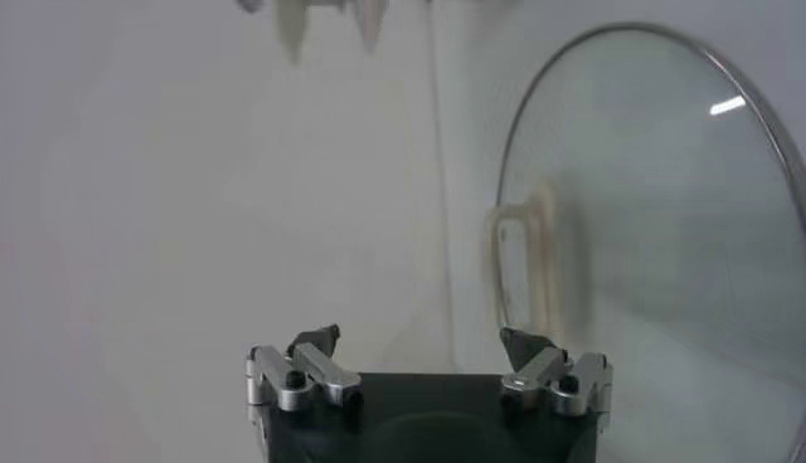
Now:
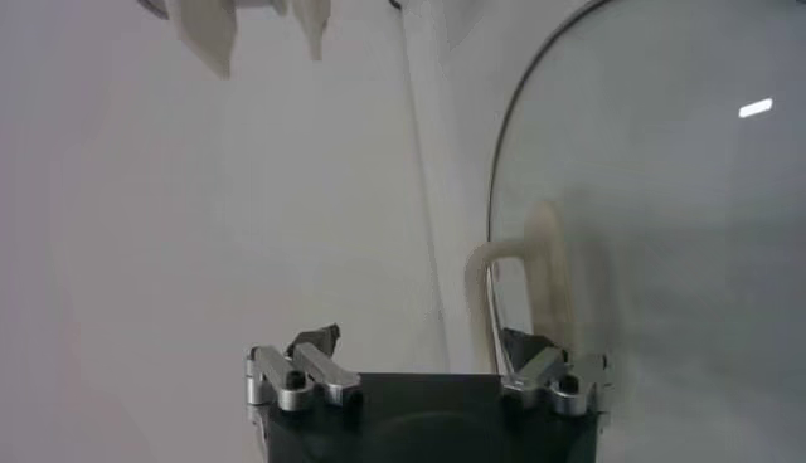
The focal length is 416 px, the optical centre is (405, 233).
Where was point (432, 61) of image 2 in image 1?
[458, 52]
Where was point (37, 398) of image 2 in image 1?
[95, 327]
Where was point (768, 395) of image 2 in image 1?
[684, 313]
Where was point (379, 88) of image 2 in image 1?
[406, 72]
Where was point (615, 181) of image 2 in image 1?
[600, 165]
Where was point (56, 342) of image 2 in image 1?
[112, 281]
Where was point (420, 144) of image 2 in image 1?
[440, 125]
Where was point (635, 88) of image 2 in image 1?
[618, 96]
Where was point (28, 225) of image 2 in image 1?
[90, 177]
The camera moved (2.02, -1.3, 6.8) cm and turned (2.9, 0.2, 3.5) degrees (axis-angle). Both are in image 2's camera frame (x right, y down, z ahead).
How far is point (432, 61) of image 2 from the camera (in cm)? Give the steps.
Match in image 1: (458, 52)
Lens distortion: small
With the camera's turn undone = (458, 52) rotated by (-2.9, -0.2, -3.5) degrees = (445, 74)
Disparity in x = 445 − 432 = 13 px
Pixels from centre = 445 − 405 = 40 px
Depth = (focal length × move right − pixels from centre × move ahead) ÷ disparity = (416 × 2.02 − 40 × 6.8) ÷ 13 = (840.32 − 272) ÷ 13 = 568.32 ÷ 13 = 43.7 cm
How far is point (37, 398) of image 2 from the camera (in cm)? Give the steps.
Match in image 1: (95, 327)
Lens distortion: small
With the camera's turn undone = (95, 327) rotated by (-2.9, -0.2, -3.5) degrees = (95, 369)
Disparity in x = 95 − 37 = 58 px
Pixels from centre = 95 − 405 = -310 px
Depth = (focal length × move right − pixels from centre × move ahead) ÷ disparity = (416 × 2.02 − (-310) × 6.8) ÷ 58 = (840.32 − (-2108)) ÷ 58 = 2948.32 ÷ 58 = 50.8 cm
